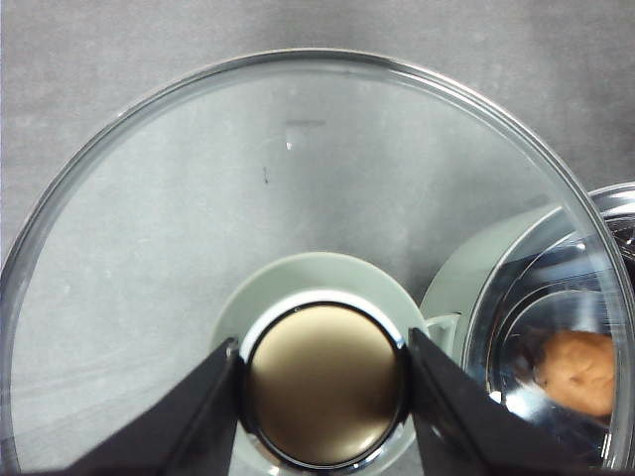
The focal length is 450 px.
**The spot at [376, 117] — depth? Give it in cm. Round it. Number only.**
41

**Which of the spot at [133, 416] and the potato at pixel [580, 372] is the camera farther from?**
spot at [133, 416]

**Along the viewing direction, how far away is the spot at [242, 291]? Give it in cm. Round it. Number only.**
12

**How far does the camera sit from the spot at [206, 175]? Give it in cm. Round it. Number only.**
40

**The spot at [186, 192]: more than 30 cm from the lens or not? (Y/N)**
Y

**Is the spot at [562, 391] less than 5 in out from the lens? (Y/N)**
N

